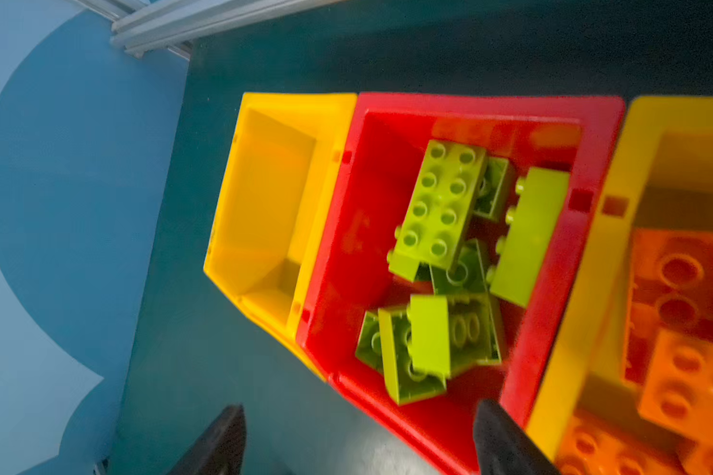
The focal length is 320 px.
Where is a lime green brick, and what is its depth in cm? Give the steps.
Location: (542, 189)
Endpoints: (505, 299), (547, 170)
Span in the image = sqrt((547 - 505)^2 + (299 - 170)^2) = 136 px
Actual span: about 6.3 cm
Distance from the camera = focal length * actual span / span in the image = 320 * 6.3 / 136 = 14.8 cm
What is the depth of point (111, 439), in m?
0.599
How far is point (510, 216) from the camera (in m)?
0.173
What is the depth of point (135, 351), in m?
0.538
